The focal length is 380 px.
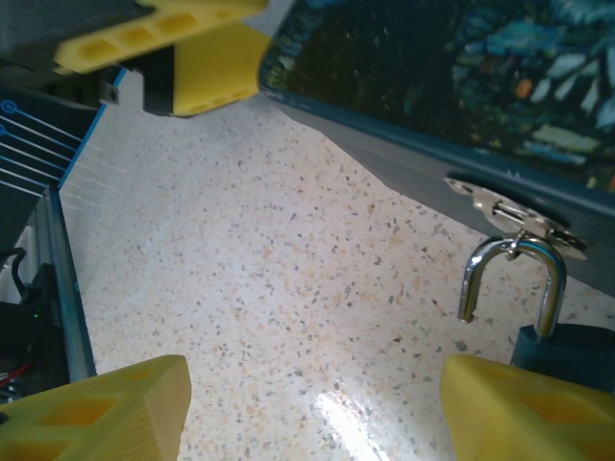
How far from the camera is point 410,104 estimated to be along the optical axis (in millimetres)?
73

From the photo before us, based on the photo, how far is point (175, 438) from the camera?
0.09m

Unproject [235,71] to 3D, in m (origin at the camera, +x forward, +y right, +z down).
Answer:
(0.186, -0.036, -0.081)

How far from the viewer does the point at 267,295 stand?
0.19 meters

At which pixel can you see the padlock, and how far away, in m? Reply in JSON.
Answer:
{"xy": [524, 299], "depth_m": 0.116}

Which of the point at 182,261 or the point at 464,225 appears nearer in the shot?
the point at 464,225

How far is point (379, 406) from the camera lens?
5.30 inches

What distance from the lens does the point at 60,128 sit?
56.8 centimetres

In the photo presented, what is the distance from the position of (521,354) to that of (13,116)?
0.68m

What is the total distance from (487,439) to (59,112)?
67.3 cm

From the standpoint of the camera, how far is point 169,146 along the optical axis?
1.092 feet

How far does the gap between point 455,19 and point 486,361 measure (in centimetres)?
7.2

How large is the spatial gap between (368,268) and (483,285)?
46mm

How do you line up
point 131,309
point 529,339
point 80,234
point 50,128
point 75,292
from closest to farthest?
point 529,339 → point 131,309 → point 75,292 → point 80,234 → point 50,128

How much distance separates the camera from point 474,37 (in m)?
0.07

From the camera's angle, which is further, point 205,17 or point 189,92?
point 189,92

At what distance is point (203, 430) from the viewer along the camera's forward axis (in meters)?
0.19

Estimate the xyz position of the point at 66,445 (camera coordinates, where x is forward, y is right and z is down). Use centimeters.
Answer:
(5.8, -3.8, 3.3)
